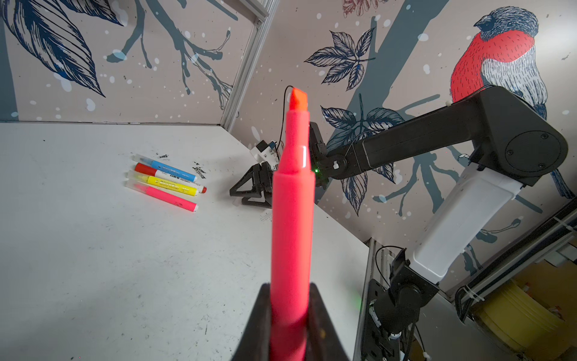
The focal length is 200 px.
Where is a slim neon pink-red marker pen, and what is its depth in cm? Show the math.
Pixel: (293, 178)
Endpoints: (272, 224), (312, 225)
Size in pixels = √((312 - 272)² + (225 - 224)²) = 40 px
True size ≈ 1.4 cm
Depth = focal length × true size / size in pixels = 200 × 1.4 / 40 = 7.0 cm
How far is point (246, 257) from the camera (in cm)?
39.4
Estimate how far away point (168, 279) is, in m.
0.297
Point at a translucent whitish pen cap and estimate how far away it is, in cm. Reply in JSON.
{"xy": [139, 158], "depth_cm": 44.8}
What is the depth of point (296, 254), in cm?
6.6
